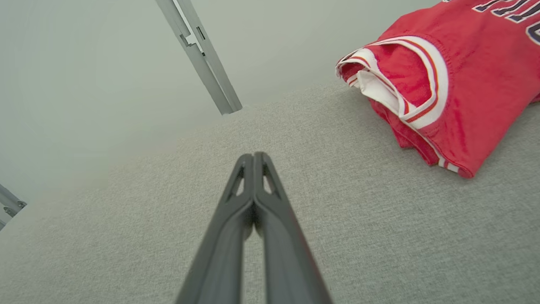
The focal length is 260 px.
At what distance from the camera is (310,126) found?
1.141 feet

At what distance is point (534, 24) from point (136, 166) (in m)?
0.55

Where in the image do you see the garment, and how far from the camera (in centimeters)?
(468, 60), 24.2 centimeters

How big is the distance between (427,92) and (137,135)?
2.783 feet

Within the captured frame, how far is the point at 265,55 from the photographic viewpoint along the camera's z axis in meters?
0.71

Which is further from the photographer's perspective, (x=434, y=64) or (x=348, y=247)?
(x=434, y=64)

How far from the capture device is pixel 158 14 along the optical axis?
25.19 inches

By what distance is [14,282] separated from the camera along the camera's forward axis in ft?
1.10

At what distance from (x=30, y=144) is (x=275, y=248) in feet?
3.82

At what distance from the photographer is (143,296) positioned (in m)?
0.24

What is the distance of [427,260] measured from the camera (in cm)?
18.8

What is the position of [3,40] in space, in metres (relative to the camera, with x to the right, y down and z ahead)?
(-0.752, -0.315, 0.645)

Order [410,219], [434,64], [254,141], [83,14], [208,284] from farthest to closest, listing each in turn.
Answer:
[83,14] > [254,141] > [434,64] > [410,219] > [208,284]

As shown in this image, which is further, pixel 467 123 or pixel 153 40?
pixel 153 40

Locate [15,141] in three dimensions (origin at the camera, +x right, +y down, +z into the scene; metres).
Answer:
(-0.908, -0.034, 0.841)

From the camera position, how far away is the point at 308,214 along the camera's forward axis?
248 mm

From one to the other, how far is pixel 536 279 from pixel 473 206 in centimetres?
5.5

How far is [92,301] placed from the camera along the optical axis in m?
0.26
